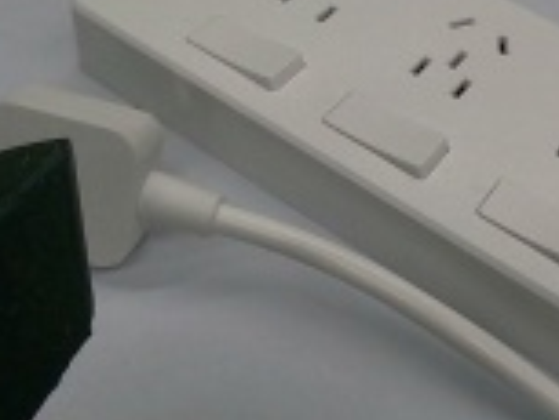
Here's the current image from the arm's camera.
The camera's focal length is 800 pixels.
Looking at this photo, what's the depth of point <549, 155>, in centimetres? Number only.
19.0

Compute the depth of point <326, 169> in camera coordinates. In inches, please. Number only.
7.5

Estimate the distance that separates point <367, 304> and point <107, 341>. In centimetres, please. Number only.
5.9

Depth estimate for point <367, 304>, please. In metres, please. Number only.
0.192

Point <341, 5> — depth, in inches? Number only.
8.8

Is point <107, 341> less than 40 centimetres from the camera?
Yep.

